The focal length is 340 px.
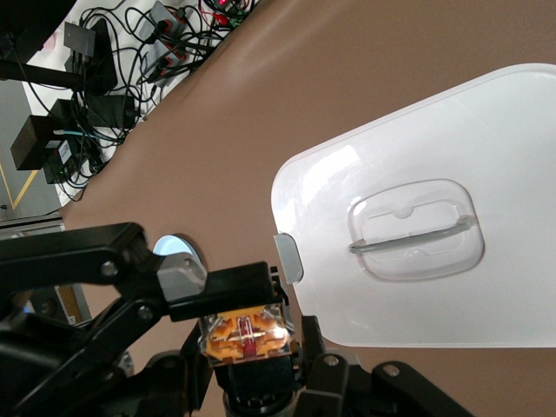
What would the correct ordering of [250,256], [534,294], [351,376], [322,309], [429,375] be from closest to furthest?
[351,376], [534,294], [322,309], [429,375], [250,256]

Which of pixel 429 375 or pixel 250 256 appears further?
pixel 250 256

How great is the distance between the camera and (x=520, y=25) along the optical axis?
0.39 meters

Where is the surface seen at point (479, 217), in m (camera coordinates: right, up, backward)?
(0.179, -0.007, -0.300)

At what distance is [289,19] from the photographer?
56.1 centimetres

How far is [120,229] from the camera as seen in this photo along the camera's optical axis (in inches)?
4.94

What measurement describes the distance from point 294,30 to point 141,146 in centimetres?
51.3

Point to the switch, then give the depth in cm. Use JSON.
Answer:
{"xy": [245, 334], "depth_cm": 12.0}

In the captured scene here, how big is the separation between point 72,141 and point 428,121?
1.05 meters

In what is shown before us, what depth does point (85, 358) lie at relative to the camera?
11.4cm

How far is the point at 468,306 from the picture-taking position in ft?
1.04

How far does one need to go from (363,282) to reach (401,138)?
0.530 feet

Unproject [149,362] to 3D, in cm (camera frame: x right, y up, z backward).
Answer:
(-4.6, -5.4, -11.7)

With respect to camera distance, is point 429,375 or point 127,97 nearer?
point 429,375

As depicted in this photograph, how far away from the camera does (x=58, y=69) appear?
1.09 m

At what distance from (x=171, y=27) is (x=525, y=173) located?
0.71 metres

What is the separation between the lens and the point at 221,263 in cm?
74.7

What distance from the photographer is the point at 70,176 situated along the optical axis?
1.08 m
